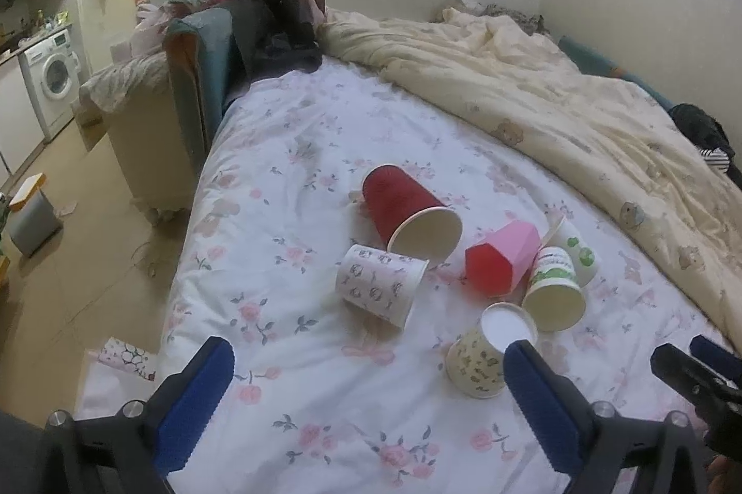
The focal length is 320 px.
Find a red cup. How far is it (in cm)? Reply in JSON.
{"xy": [415, 225], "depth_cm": 30.5}
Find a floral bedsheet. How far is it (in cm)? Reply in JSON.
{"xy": [341, 444], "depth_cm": 21.9}
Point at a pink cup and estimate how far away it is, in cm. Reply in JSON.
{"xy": [501, 260], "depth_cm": 30.7}
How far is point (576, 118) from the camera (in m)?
0.601
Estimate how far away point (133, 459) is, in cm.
4.4
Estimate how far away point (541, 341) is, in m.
0.303
